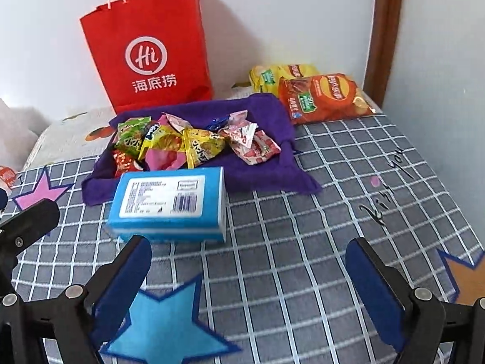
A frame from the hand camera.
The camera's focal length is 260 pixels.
> What's the minimum gripper opening that fits around the blue tissue pack? (Unit: centimeters) Roughly is fine.
10 cm
> Depth to the red paper bag, please. (Unit: centimeters) Roughly is fine.
42 cm
